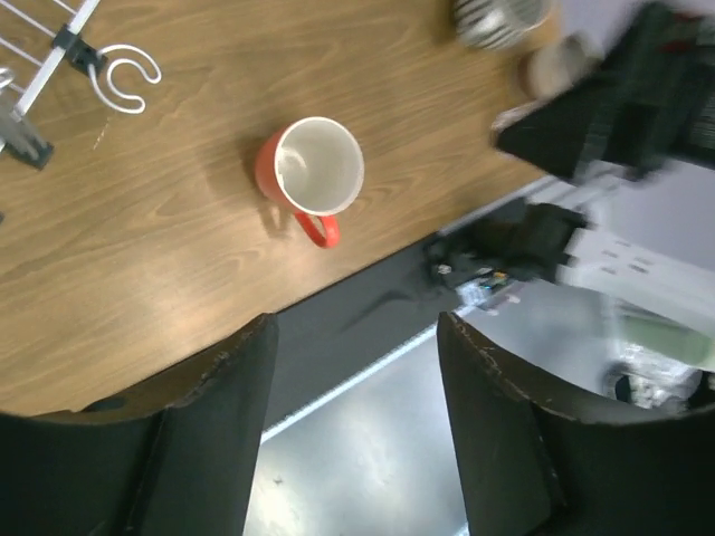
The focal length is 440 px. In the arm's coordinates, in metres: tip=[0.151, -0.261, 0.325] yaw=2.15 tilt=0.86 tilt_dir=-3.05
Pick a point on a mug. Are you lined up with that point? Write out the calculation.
Mug: at (308, 164)
Going straight down, the gripper lands at: (202, 248)
Gap right in the picture ≈ 0.113 m
Gap up in the picture ≈ 0.085 m
Picture right, in the arm's axes = (cos(yaw), sin(yaw)) = (cos(2.15), sin(2.15)) = (-0.547, 0.837)
Picture up, in the arm's axes = (-sin(yaw), cos(yaw)) = (-0.837, -0.547)
Move = gap right × picture right + gap up × picture up = 0.113 × (-0.547, 0.837) + 0.085 × (-0.837, -0.547) = (-0.133, 0.048) m
Goal = tip + move = (0.151, -0.261) + (-0.133, 0.048) = (0.018, -0.213) m
Distance to move = √((-0.133)² + 0.048²) = 0.141 m
Lined up (within 0.02 m)? 0.141 ≥ 0.02, so no
